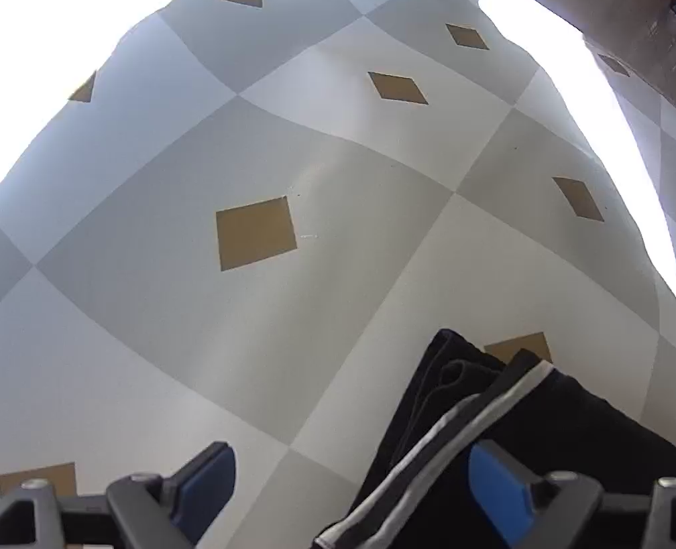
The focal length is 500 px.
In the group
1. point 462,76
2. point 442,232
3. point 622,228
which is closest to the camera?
point 442,232

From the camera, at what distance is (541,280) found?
0.283m

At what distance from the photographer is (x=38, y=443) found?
197 millimetres

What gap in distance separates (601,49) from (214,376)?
69.5 centimetres

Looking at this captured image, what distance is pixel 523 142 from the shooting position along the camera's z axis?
0.392 m

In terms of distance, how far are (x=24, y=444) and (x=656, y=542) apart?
0.810 feet

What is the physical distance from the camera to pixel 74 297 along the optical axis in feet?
0.773

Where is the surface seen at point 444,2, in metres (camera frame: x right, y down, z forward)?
(0.122, -0.328, 0.522)

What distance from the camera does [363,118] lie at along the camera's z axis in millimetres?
345

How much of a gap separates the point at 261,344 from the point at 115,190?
0.132 metres

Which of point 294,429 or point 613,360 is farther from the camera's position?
point 613,360

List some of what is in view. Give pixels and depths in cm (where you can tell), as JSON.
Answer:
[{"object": "folded black garment", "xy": [586, 429]}, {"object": "checked tablecloth", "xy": [234, 154], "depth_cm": 30.9}]

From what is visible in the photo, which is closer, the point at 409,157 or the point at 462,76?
the point at 409,157

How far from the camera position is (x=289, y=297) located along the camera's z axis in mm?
255

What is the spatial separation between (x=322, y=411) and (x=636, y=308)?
0.227 metres

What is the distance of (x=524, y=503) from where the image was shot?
9.6cm

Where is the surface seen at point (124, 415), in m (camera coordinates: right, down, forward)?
(-0.102, 0.064, 0.214)

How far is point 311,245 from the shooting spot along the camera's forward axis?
0.899ft
